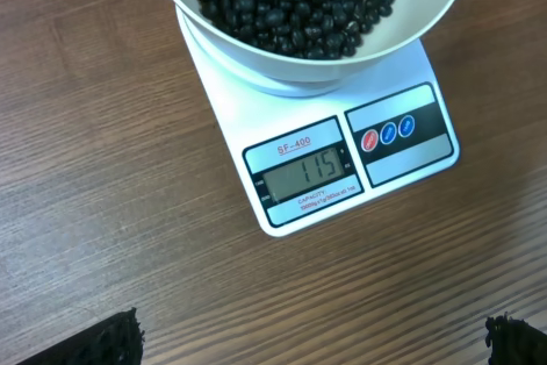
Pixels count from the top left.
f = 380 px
**Question:** For the fingertips, which is closer: the white scale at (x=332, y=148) or the bowl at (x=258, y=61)?
**Answer:** The bowl

**Question:** if the hand moves 0.22 m straight ahead, does it still fall short of the display
**Answer:** No

**Question:** hand lined up w/ the display to within 0.038 m?
**Answer:** Yes

